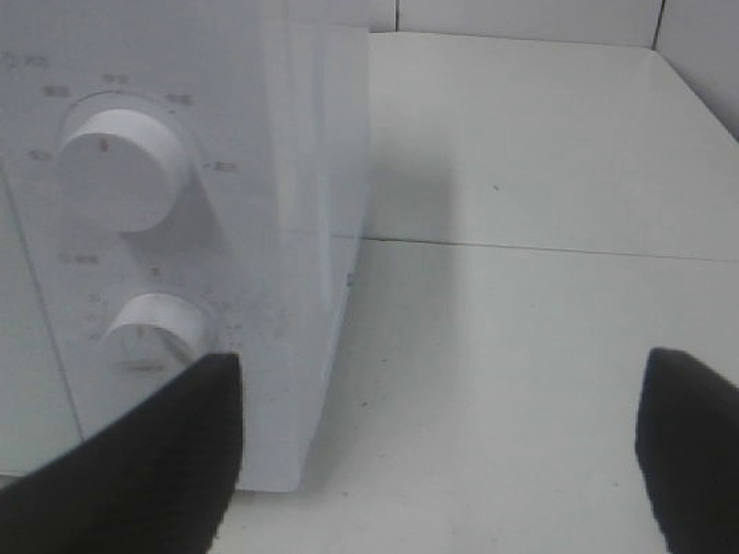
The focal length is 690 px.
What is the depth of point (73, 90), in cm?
22.1
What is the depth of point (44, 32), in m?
0.212
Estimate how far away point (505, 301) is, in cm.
48.8
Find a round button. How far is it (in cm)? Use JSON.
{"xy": [124, 164], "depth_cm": 21.6}
